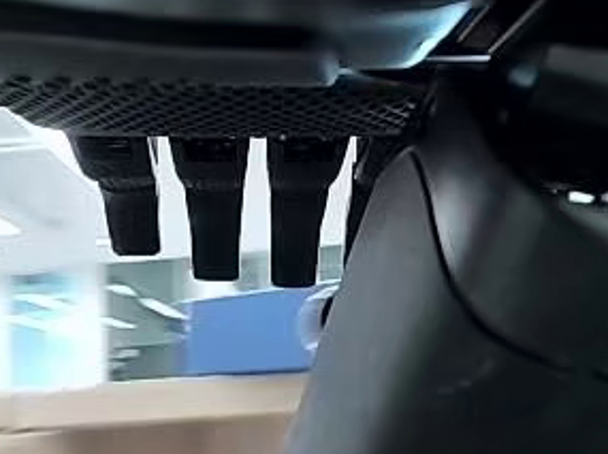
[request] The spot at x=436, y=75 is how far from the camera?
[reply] 66mm.
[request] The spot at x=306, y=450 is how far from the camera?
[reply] 76mm.
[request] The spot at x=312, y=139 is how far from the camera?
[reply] 111mm.
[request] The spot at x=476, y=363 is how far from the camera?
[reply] 58mm.
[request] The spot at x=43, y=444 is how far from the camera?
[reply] 237mm.
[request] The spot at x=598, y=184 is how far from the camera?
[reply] 59mm.
